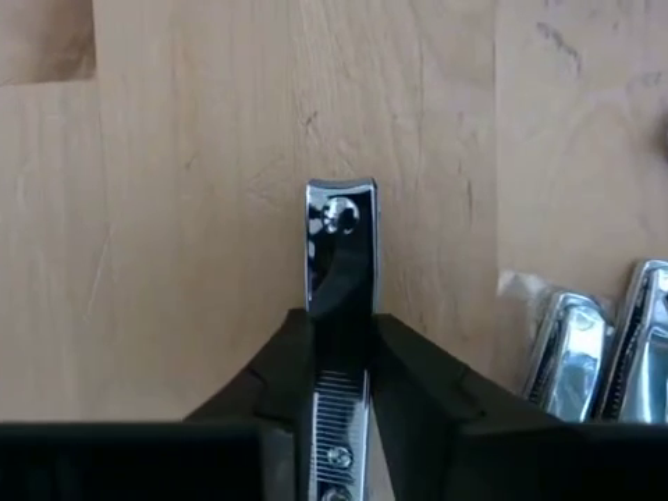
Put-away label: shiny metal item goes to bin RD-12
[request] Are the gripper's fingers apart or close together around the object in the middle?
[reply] The fingers are close together around the object.
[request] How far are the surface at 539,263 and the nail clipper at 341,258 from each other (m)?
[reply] My estimate is 0.049 m.
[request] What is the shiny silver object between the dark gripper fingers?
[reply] It is a metal nail clipper.
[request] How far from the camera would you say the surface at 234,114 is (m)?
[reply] About 0.101 m from the camera.
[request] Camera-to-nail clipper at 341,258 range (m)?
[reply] 0.094 m.
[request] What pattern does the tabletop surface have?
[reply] Light wood grain
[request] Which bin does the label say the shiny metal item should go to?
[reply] Bin RD-12
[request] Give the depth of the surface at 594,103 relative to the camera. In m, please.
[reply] The depth is 0.105 m.
